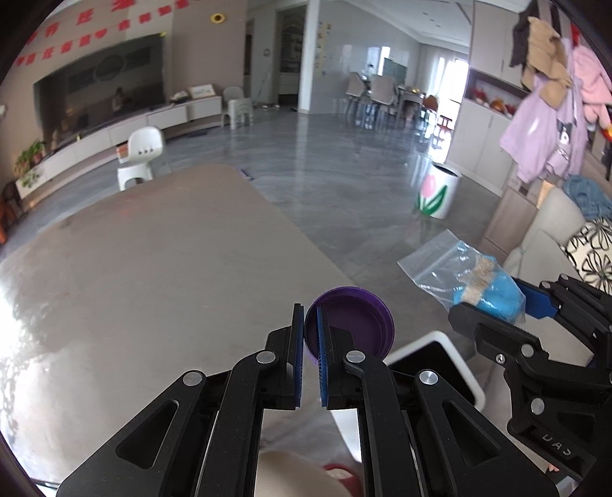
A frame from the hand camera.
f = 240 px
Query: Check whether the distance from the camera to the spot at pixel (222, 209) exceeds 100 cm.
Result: No.
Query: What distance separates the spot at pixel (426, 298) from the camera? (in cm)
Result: Around 80.2 cm.
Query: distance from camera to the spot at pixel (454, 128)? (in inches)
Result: I'd estimate 71.4 in.
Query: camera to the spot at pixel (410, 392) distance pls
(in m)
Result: 0.060 m or so.
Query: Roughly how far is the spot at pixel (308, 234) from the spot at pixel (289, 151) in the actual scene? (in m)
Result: About 1.148 m apart.
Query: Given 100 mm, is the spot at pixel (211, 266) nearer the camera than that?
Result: No.
